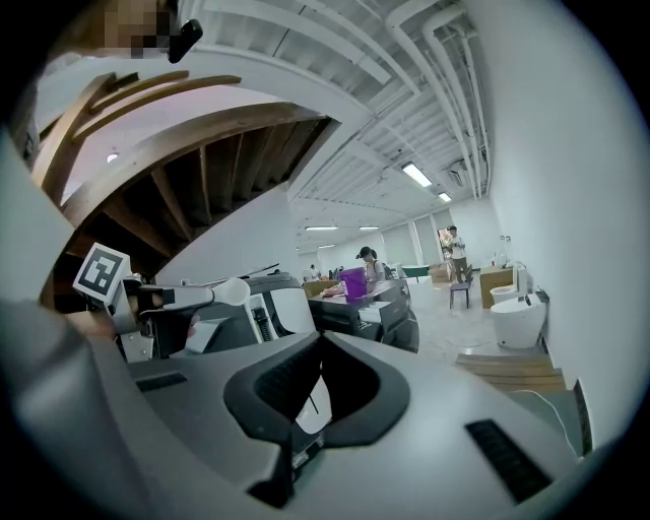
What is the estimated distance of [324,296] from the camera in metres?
1.131

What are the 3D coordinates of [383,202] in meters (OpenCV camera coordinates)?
(1.731, -1.631, 4.285)

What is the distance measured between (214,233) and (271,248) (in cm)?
75.7

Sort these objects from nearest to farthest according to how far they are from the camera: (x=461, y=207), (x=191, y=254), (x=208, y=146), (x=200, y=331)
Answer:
1. (x=200, y=331)
2. (x=208, y=146)
3. (x=191, y=254)
4. (x=461, y=207)

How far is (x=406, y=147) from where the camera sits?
1968mm

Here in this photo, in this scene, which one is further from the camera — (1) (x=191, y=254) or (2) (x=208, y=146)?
(1) (x=191, y=254)

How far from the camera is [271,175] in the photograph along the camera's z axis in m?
1.870

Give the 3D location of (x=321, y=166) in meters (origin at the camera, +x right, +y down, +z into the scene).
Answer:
(-0.057, -1.228, 1.888)

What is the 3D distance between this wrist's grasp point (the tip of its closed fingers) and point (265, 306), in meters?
0.524

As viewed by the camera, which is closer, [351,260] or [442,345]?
[442,345]

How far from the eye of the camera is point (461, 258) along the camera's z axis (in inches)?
134.46

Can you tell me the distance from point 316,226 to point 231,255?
2998mm

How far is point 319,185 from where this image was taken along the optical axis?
2.805 meters

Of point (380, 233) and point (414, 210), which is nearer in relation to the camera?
point (414, 210)

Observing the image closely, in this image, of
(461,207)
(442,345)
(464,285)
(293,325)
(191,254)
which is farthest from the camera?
(461,207)

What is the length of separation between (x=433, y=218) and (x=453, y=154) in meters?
2.927

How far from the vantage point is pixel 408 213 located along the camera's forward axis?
15.993 ft

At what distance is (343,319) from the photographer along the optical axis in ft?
2.585

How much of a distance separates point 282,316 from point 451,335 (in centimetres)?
248.8

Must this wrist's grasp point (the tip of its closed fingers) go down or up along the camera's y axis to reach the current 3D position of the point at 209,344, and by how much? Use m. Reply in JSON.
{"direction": "down", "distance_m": 0.216}

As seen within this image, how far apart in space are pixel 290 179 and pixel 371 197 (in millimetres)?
2431

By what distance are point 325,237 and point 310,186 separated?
2838mm

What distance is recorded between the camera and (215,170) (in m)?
0.942

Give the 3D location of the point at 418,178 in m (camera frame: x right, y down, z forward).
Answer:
(1.669, -1.410, 2.314)

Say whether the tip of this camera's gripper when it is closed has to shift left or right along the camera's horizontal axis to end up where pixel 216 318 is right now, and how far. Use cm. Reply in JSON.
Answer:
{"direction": "left", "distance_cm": 34.8}

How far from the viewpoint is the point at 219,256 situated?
1582 mm

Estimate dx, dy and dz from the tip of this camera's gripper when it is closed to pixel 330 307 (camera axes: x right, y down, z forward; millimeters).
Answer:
(37, 248, 782)
